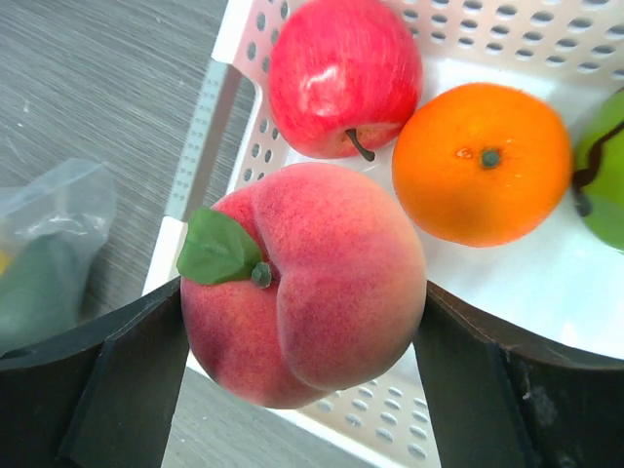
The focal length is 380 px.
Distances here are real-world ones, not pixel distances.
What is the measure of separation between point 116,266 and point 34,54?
0.670 ft

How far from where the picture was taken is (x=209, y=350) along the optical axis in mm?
109

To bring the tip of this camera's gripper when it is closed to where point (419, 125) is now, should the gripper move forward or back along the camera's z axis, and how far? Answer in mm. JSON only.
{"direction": "forward", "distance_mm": 22}

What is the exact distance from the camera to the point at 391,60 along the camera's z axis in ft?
0.549

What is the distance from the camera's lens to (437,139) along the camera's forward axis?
0.534 feet

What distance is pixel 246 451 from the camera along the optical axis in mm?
268

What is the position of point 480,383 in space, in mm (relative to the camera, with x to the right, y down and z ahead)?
(40, 33, 87)

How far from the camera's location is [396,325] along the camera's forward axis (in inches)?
3.94

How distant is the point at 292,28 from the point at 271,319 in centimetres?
14.1

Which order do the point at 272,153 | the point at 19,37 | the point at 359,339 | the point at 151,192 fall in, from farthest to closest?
the point at 19,37
the point at 151,192
the point at 272,153
the point at 359,339

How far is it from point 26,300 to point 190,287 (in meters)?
0.210

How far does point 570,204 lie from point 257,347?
191 millimetres

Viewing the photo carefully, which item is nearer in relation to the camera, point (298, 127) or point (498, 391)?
point (498, 391)

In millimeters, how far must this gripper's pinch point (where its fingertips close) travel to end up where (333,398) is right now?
73

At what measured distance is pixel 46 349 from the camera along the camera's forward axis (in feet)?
0.254

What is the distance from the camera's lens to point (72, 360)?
0.234 ft

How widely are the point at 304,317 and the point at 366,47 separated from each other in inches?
5.00

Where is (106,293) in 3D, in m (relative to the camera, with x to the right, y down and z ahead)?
(-0.161, 0.045, 0.306)

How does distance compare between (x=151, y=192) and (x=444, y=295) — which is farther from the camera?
(x=151, y=192)

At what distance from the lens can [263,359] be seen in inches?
4.07

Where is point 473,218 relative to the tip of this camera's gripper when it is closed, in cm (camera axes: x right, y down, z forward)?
(7.1, -2.6, 0.8)

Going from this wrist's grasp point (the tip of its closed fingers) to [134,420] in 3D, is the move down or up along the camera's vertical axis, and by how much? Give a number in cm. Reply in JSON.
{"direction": "down", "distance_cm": 2.8}

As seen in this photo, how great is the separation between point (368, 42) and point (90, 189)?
254 mm

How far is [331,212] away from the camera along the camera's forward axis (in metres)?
0.102

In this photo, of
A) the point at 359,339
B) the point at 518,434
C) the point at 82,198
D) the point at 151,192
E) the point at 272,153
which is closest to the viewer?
the point at 518,434

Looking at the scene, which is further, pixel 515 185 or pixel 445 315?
pixel 515 185

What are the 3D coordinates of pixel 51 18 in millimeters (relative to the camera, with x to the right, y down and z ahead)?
(-218, -188, 324)
